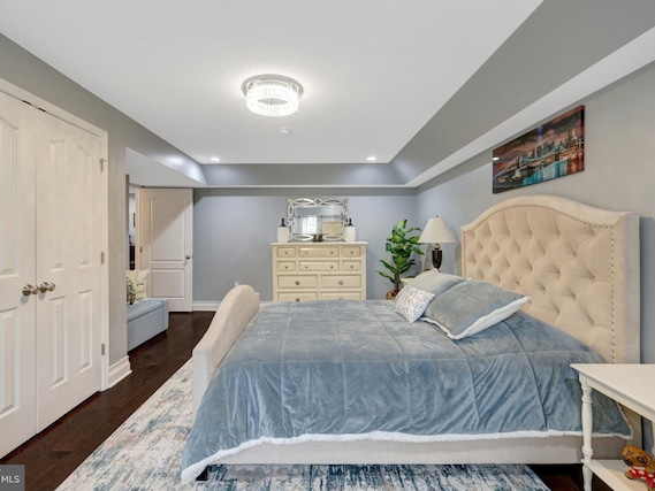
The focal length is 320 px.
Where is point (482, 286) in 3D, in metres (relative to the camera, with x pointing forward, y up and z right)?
(2.17, -0.27, 1.01)

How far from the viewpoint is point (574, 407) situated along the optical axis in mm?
1654

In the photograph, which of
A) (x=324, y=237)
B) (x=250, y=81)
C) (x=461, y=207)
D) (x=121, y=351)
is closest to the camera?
(x=250, y=81)

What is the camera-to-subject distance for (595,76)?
1657 mm

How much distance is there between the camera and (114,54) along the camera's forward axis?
1.91 m

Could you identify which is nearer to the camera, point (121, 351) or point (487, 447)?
point (487, 447)

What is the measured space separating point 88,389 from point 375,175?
426 cm

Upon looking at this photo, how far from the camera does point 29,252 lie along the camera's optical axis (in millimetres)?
1901

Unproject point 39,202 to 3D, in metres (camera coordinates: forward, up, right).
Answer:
(1.97, 0.27, -1.83)

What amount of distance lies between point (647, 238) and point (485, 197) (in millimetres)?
1540

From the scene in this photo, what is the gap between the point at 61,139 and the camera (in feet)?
7.05

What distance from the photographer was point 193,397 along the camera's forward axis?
5.54 ft

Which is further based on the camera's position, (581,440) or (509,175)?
(509,175)

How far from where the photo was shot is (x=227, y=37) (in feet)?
5.81

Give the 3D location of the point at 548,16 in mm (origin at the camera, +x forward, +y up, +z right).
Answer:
(1570, 1080, 1037)

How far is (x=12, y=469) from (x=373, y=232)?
476cm

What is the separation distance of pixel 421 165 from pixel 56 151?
3505mm

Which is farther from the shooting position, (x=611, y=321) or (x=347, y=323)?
(x=347, y=323)

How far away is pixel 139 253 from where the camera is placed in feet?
17.1

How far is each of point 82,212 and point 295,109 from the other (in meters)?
1.78

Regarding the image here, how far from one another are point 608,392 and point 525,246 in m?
1.11

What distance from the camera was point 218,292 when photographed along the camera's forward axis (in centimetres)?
543

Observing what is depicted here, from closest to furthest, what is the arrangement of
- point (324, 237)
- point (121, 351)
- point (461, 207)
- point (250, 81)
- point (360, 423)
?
point (360, 423) → point (250, 81) → point (121, 351) → point (461, 207) → point (324, 237)
